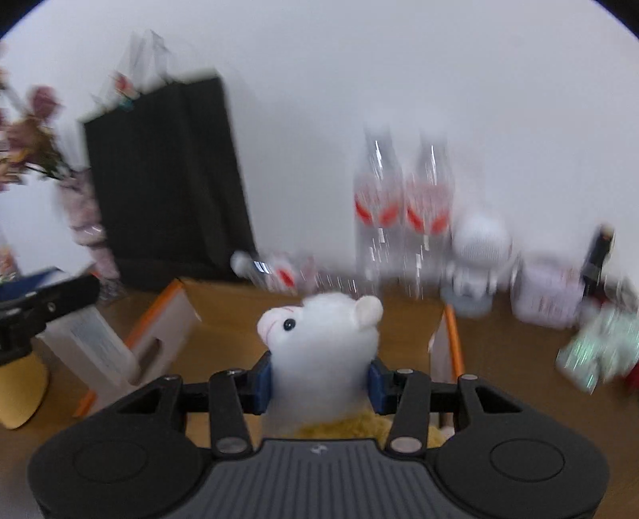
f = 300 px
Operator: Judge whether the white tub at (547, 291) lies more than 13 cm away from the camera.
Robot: yes
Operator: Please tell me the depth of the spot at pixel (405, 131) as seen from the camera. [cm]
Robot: about 31.9 cm
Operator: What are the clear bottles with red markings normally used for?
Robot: Holding drinks, such as water.
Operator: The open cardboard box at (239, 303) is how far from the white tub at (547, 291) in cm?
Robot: about 40.0 cm
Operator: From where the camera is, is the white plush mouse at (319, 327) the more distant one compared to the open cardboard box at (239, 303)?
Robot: no
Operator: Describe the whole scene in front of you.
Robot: Your gripper is around a white plush toy, with an open cardboard box behind it on a brown surface. Further back, against a pale wall, are a black bag, a vase of flowers, clear plastic bottles and some small items. The background is slightly blurry.
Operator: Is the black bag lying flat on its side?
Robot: No, it's standing up.
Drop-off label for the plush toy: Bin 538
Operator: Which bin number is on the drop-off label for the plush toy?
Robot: The label says bin 538.
